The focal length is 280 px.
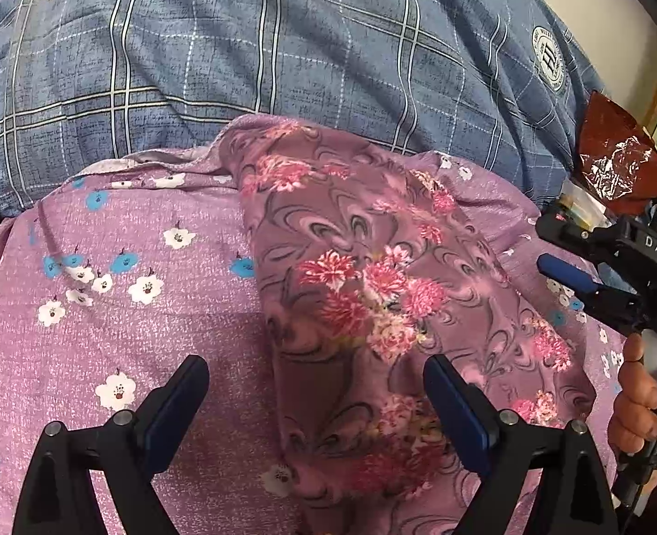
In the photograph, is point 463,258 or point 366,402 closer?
point 366,402

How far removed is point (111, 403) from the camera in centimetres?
10.4

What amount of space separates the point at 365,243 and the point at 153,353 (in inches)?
4.98

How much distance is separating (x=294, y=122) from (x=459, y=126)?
0.215 meters

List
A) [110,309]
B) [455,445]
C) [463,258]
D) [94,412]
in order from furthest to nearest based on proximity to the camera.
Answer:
1. [463,258]
2. [110,309]
3. [94,412]
4. [455,445]

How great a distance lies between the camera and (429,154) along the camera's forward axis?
0.289 metres

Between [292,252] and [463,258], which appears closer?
[292,252]

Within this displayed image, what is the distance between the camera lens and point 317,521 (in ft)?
0.283

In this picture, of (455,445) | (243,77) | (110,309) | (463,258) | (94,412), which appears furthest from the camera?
(243,77)

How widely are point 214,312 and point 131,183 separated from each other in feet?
0.479

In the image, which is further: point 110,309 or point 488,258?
point 488,258

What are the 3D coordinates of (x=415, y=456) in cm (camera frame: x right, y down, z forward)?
(3.8, 7.9, 9.7)

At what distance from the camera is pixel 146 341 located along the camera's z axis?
12.5 centimetres

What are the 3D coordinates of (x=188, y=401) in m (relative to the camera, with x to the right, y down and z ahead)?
(-0.051, 0.048, 0.086)

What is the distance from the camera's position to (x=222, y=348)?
138 millimetres

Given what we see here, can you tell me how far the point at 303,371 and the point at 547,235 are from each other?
0.177 m

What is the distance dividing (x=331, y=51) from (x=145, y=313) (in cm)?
26.8

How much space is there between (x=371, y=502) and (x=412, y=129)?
1.061ft

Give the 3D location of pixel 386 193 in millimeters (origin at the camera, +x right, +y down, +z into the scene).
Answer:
(41, -52, 195)

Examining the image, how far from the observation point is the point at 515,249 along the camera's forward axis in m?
0.288

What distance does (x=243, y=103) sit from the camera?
21.7 cm

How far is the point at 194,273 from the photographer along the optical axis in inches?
6.87

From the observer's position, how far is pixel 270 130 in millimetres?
194
